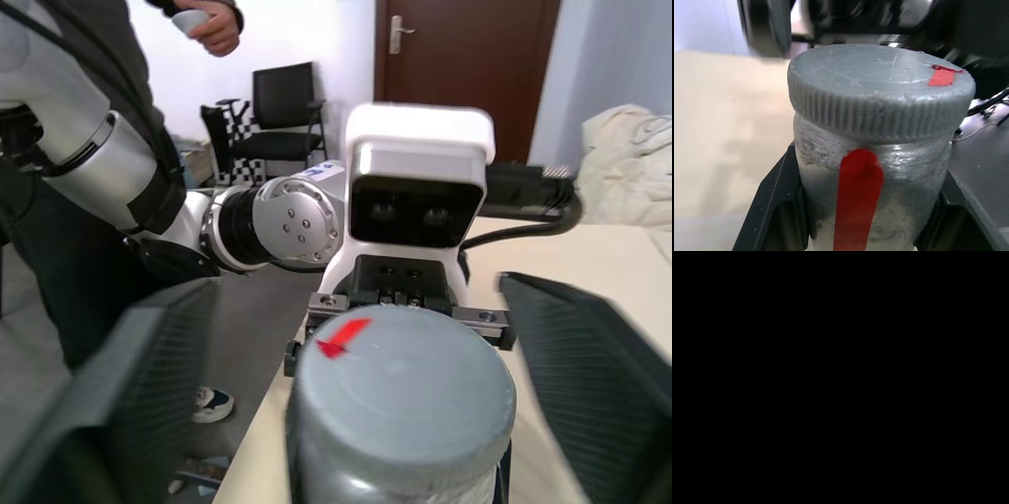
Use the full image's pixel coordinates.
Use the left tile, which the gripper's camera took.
I'd like the distance from the camera to the grey lid @ (403,367). (in millimetres) Digits only.
Answer: 89
whats closer to the camera point (33,56) or point (406,196)
Answer: point (406,196)
Give the depth of point (617,200) relative to the camera. (in millimetres) Digits only.
Answer: 1008
How far is point (314,309) located from the grey lid @ (403,367)? (in millimetres) Digits only.
Answer: 68
How far would I have to move to get from point (33,56) to point (617,200) in a straight line? (in millimetres) Digits only.
Answer: 1164
What's the range from the camera to point (130,342)? (in millimetres) Digits only.
Answer: 69
